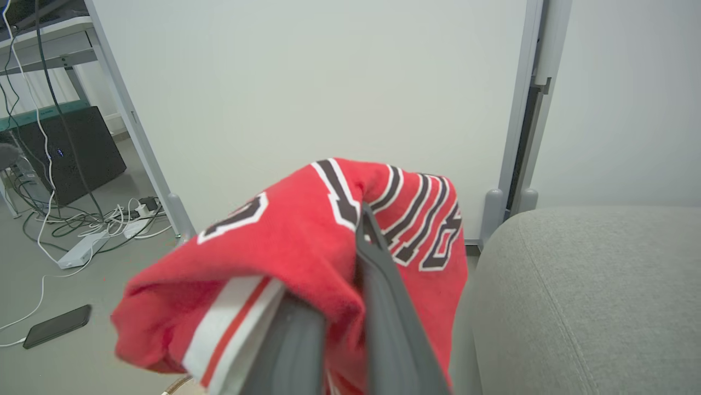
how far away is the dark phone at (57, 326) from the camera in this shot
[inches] 27.9 inches
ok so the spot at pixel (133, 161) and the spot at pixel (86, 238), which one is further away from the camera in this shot the spot at pixel (133, 161)
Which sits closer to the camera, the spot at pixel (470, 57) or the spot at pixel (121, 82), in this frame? the spot at pixel (470, 57)
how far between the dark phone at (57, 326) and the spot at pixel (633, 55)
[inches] 60.2 inches
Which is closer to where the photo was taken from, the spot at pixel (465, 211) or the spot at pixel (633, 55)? the spot at pixel (633, 55)
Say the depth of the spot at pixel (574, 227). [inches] 13.6 inches
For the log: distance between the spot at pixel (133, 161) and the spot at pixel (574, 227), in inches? 104.3 inches
